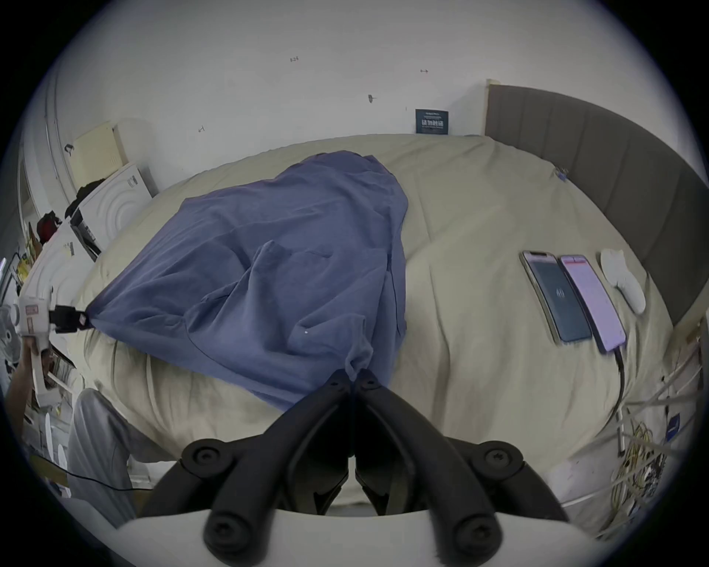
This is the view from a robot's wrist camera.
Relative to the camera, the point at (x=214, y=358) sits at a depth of 161 millimetres.
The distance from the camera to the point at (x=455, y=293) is 209 millimetres.
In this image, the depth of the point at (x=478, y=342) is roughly 170 millimetres.
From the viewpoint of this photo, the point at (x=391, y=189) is 329 millimetres away.
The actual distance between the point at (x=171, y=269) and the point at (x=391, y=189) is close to 362 millimetres.
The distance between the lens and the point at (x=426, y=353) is 173 millimetres.
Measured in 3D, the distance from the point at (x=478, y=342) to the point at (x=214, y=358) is 250 millimetres.
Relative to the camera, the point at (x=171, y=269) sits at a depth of 214 millimetres.
